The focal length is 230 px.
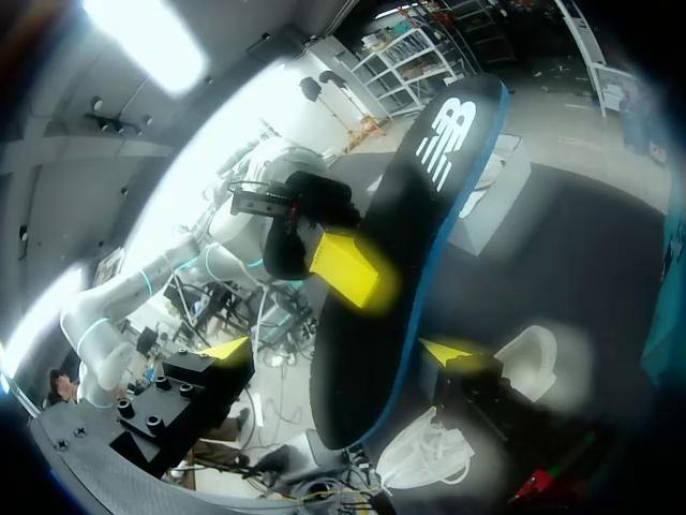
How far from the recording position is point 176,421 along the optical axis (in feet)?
0.134

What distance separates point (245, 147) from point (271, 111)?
123.46 inches

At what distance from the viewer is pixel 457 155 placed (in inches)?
2.97

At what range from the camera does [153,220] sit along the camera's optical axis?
11.246 feet

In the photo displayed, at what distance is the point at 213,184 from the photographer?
3.869 feet

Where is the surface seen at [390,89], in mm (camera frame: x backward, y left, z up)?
(-3628, -1132, 3532)

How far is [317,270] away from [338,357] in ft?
0.175

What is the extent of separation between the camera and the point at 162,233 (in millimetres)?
3594

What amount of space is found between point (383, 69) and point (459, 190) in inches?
197.28

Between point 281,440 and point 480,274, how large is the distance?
1.705m

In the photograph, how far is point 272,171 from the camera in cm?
23.5

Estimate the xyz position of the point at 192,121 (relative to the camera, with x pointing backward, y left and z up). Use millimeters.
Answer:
(-3042, 2714, 2606)

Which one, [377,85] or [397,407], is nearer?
[397,407]

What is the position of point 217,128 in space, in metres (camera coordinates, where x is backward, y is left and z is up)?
(-3.298, 2.235, 2.469)

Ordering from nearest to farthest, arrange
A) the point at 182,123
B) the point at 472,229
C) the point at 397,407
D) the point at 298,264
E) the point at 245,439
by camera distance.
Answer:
the point at 298,264 < the point at 397,407 < the point at 472,229 < the point at 245,439 < the point at 182,123

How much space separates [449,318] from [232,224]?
0.383m

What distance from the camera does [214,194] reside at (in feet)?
4.006

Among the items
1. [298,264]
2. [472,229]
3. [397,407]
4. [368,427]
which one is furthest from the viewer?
[472,229]

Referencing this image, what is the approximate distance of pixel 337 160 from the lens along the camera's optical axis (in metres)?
1.642

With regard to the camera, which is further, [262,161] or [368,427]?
[262,161]

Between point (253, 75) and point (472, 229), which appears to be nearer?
point (472, 229)

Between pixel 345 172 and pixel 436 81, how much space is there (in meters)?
3.137

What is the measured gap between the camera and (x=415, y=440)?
0.204 m
